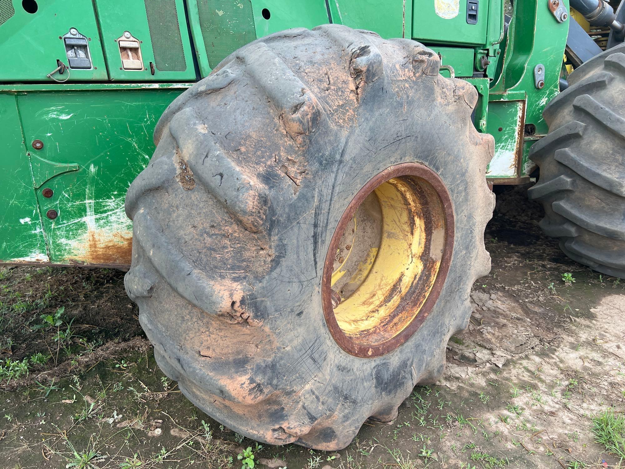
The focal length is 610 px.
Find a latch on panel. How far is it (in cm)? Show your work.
Pixel: (77, 50)
Edge pixels: (70, 28), (82, 68)
Size in pixels = sqrt((82 - 70)^2 + (68 - 28)^2) = 42 px
Physical size: about 14.3 cm
Distance = focal length * physical size / size in pixels = 610 * 14.3 / 42 = 207.7 cm
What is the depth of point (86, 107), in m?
2.14
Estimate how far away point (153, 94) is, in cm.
222.7
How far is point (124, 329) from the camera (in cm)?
284.2
